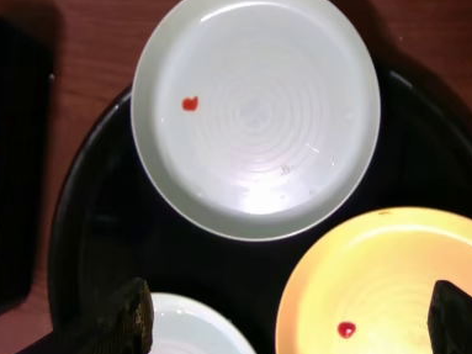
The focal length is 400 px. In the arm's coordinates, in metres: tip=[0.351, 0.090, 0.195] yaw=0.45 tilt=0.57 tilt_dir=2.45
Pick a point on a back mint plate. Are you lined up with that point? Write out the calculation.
Back mint plate: pixel (255, 106)
Spot straight below the gripper: (356, 242)
Offset right in the image ≈ -0.073 m
Offset up in the image ≈ 0.099 m
Image right, in the arm's axes = (cos(yaw), sin(yaw)) = (cos(0.45), sin(0.45)) = (0.900, 0.435)
Image up, in the arm's axes = (-sin(yaw), cos(yaw)) = (-0.435, 0.900)
Move = offset right × image right + offset up × image up = -0.073 × (0.900, 0.435) + 0.099 × (-0.435, 0.900) = (-0.109, 0.057) m
New position = tip + move = (0.351, 0.090) + (-0.109, 0.057) = (0.242, 0.147) m
Length of the move = √((-0.109)² + 0.057²) = 0.123 m
Lined up (within 0.02 m)? 0.123 ≥ 0.02, so no
